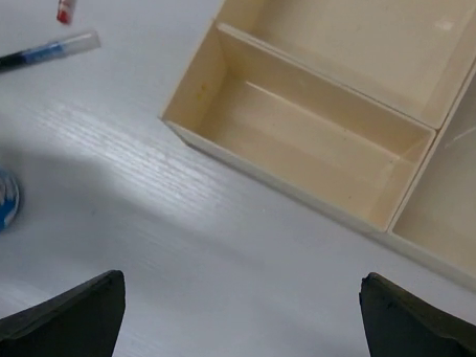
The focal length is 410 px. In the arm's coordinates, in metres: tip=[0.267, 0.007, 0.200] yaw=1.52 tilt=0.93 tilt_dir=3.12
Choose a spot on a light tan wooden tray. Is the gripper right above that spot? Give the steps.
Light tan wooden tray: pixel (278, 178)
Spot straight below the gripper: (261, 264)
Error right in the picture ≈ 0.013 m
Error up in the picture ≈ 0.058 m
Picture right, in the arm's axes = (cos(yaw), sin(yaw)) = (cos(1.52), sin(1.52)) = (0.051, 0.999)
Picture up, in the arm's axes = (-sin(yaw), cos(yaw)) = (-0.999, 0.051)
Move = error right × picture right + error up × picture up = 0.013 × (0.051, 0.999) + 0.058 × (-0.999, 0.051) = (-0.057, 0.016) m
New position = tip + move = (0.267, 0.007) + (-0.057, 0.016) = (0.210, 0.023) m
Distance to move = √((-0.057)² + 0.016²) = 0.059 m
Lined up (within 0.02 m)? 0.059 ≥ 0.02, so no
